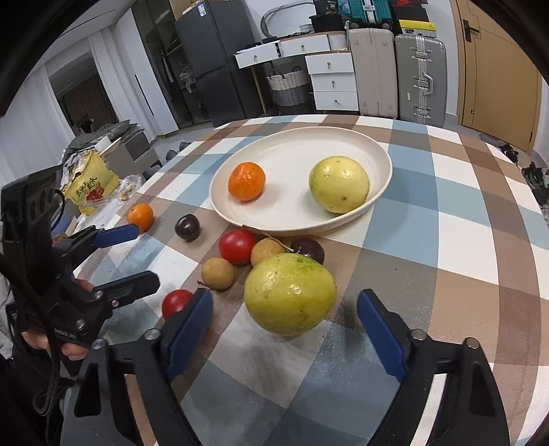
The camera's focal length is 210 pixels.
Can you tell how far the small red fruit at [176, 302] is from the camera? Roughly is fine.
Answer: about 14 centimetres
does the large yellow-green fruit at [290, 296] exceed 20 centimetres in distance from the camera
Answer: no
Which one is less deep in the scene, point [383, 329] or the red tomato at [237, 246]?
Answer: point [383, 329]
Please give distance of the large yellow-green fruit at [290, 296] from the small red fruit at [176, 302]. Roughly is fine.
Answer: about 9 centimetres
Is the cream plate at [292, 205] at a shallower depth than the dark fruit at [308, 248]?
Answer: no
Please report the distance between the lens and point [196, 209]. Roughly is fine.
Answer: about 26 centimetres
